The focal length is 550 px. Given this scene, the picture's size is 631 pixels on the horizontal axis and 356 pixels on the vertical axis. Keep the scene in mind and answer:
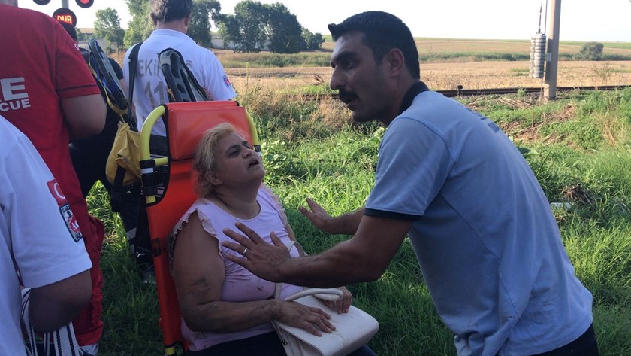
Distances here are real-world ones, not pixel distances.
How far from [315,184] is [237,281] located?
3617 mm

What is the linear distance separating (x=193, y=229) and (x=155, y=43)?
2.07 metres

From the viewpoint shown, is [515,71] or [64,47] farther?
[515,71]

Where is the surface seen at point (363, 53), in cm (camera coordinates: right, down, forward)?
(16, -41, 186)

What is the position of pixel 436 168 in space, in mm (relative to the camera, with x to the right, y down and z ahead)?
(358, -29, 1632)

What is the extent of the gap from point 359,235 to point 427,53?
5819 centimetres

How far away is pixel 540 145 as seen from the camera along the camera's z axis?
27.9 ft

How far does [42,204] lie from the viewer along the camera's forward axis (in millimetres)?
1292

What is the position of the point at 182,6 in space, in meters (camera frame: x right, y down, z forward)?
(-0.98, -1.27, 4.12)

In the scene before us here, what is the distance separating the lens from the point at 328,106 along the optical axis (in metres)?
10.4

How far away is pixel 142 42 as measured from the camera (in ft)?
13.2

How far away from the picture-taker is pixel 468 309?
5.86ft

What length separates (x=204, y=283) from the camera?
2295mm

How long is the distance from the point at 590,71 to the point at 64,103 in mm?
31491

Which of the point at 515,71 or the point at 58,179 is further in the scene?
the point at 515,71

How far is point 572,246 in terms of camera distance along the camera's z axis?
14.4 ft

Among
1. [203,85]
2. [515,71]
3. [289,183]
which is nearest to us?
[203,85]

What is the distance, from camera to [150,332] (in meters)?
3.52

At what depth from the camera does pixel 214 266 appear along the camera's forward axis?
233cm

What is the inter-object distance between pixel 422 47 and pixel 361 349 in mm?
69508

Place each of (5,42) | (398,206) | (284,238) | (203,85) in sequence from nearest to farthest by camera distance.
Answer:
(398,206), (5,42), (284,238), (203,85)

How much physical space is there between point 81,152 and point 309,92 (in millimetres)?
8499

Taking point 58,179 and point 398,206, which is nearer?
point 398,206
